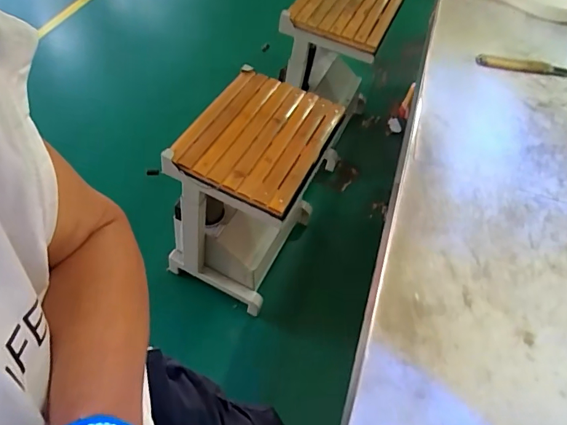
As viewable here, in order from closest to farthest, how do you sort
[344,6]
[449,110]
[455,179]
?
1. [455,179]
2. [449,110]
3. [344,6]

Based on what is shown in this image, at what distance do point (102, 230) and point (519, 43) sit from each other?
0.812m

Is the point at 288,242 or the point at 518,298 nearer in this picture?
the point at 518,298

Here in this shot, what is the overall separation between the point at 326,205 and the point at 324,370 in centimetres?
53.0

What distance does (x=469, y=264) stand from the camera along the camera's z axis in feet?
1.797

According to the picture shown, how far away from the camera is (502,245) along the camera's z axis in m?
0.572

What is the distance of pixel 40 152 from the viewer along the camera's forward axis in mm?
288

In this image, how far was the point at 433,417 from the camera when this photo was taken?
44.1 centimetres

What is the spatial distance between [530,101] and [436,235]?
0.346 m

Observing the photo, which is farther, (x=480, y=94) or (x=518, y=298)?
(x=480, y=94)

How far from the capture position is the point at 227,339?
4.247ft

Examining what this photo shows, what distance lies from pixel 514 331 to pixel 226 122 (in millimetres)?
731

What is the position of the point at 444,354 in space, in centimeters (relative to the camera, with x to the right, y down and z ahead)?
(16.1, 14.2, 47.8)

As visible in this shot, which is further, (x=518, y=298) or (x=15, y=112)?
(x=518, y=298)

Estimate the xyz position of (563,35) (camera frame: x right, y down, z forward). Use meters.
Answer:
(0.531, -0.340, 0.884)

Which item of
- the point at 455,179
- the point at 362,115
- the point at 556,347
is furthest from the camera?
the point at 362,115

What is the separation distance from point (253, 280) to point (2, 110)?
0.983m

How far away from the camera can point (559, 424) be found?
1.496 ft

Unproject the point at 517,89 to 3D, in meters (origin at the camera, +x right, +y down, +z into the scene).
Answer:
(0.385, -0.204, 0.766)

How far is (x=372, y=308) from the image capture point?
0.505 metres

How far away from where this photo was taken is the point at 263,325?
1.268 m

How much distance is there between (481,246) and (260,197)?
43.0 cm

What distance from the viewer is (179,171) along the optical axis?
0.920 m
